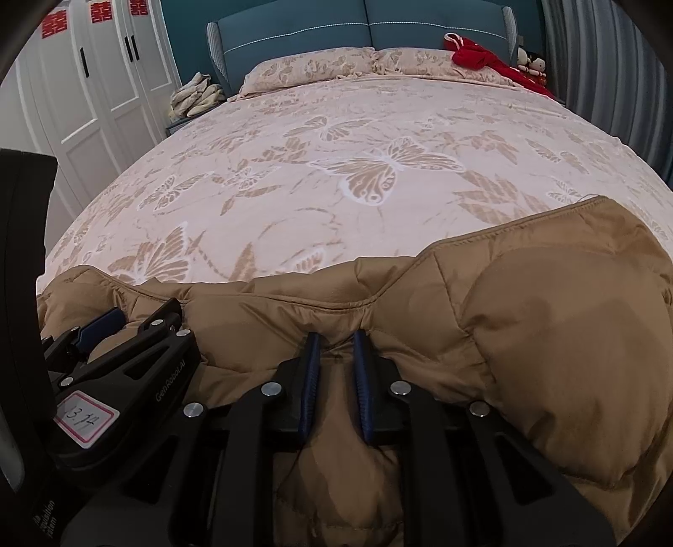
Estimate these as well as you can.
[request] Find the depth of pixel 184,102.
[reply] That's 117.2 centimetres.
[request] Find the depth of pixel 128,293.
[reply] That's 15.2 centimetres.
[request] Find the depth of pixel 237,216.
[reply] That's 22.5 centimetres.
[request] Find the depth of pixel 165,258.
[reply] That's 20.4 centimetres.
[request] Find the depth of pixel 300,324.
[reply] That's 12.0 centimetres.
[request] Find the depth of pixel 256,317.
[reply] That's 12.0 centimetres.
